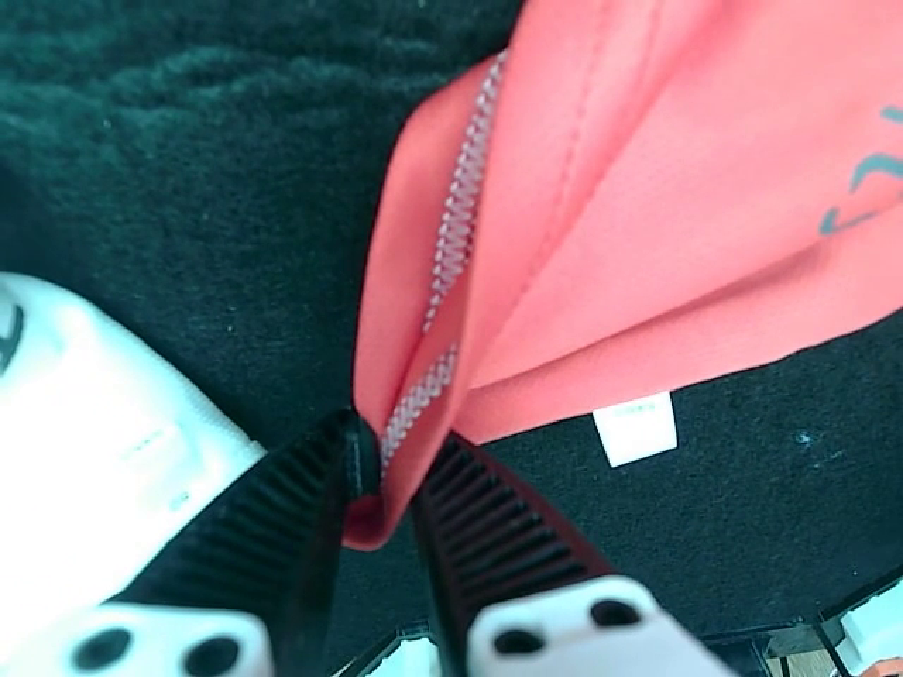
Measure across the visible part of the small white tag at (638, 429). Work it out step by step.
Real span ≈ 2.1 cm
Edges: (602, 439), (673, 420)
Span in pixels = √((673 − 602)² + (439 − 420)²) = 73 px
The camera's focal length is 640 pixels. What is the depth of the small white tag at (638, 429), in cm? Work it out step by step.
Depth = focal length × real span / span in pixels = 640 × 2.1 / 73 = 18.4 cm
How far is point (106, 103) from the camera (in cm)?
11.2
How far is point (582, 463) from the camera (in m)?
0.193
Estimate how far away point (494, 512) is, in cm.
10.0
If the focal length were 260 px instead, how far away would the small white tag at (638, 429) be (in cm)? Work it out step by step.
Depth = focal length × real span / span in pixels = 260 × 2.1 / 73 = 7.5 cm
